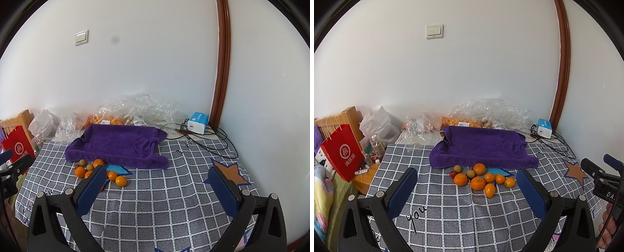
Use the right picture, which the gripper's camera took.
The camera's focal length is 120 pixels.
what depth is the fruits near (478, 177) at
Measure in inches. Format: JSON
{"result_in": 12.8}
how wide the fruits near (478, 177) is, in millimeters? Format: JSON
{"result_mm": 44}
